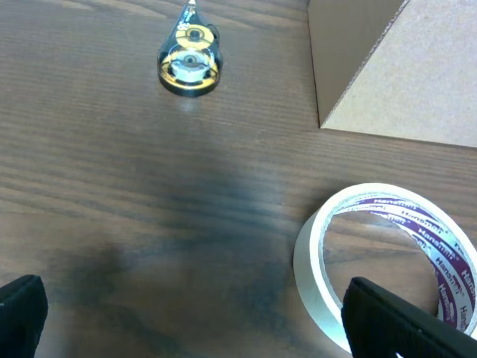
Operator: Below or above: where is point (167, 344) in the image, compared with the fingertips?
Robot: below
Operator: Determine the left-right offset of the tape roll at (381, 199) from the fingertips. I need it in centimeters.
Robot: 10.8 cm right
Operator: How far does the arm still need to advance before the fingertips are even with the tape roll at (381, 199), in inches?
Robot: ~3.5 in
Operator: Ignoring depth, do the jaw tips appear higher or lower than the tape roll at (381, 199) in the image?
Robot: lower
